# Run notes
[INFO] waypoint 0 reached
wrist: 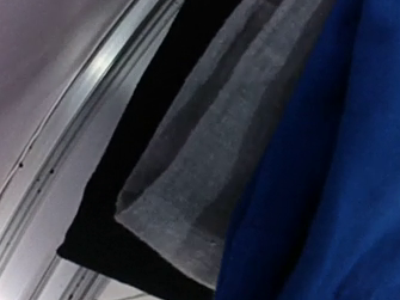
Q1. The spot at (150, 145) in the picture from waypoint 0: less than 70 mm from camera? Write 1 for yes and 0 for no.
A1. 0

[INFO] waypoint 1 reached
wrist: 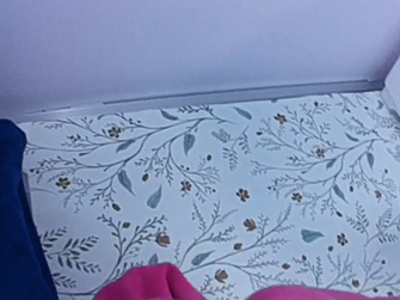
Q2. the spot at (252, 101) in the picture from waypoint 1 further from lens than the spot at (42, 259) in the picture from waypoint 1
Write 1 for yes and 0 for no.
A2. 1

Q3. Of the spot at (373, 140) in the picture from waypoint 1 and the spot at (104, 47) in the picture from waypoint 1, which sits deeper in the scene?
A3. The spot at (373, 140) in the picture from waypoint 1, by depth.

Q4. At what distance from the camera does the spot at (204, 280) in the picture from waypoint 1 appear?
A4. The camera is 422 mm from the spot at (204, 280) in the picture from waypoint 1.

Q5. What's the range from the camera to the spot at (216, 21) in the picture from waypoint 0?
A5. Its depth is about 127 mm.

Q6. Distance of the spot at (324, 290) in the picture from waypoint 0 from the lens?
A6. It's 82 mm away.

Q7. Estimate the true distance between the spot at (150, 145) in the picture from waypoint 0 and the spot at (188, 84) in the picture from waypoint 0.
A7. About 21 mm, straight-line.

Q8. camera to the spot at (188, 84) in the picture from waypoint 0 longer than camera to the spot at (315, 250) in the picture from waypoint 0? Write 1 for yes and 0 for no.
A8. 1

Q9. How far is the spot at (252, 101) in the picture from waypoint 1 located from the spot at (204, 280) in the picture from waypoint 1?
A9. 272 mm

